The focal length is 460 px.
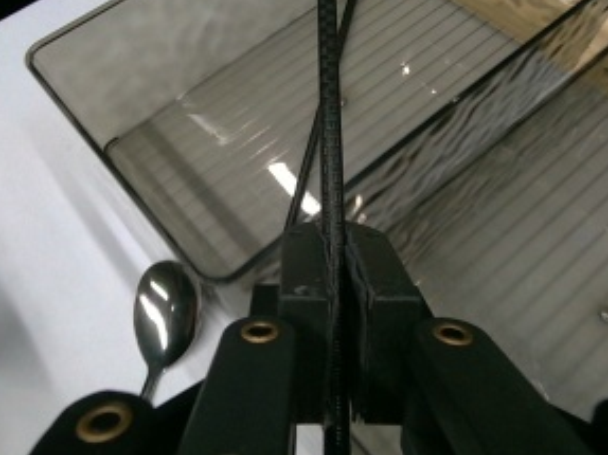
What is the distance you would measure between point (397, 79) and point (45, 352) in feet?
0.81

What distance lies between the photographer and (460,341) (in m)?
0.07

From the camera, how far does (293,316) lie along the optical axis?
2.95 inches

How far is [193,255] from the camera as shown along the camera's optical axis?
233 millimetres

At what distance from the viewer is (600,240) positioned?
231 mm

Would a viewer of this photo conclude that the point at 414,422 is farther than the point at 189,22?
No

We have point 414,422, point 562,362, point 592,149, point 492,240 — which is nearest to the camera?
point 414,422

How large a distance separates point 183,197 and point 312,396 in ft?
0.64

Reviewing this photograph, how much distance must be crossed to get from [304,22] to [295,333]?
0.933 feet

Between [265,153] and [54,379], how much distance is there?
0.16m

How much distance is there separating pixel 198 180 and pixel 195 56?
0.08 metres

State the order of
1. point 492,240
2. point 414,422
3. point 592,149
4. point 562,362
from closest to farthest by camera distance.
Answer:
point 414,422, point 562,362, point 492,240, point 592,149

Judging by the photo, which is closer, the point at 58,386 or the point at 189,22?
the point at 58,386

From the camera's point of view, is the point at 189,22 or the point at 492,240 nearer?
the point at 492,240

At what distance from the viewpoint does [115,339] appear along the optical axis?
0.22 metres

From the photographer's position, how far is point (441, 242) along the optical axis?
0.23 metres

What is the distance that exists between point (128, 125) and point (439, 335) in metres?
0.25

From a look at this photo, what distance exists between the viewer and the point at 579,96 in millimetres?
214

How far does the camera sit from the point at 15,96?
298 mm

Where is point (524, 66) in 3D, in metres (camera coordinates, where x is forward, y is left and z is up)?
(0.204, -0.096, 0.071)

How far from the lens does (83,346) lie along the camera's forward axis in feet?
0.73

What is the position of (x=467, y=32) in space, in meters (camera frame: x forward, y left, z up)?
(0.297, -0.104, 0.125)

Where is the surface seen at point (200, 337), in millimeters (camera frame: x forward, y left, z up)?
(220, 50, -53)
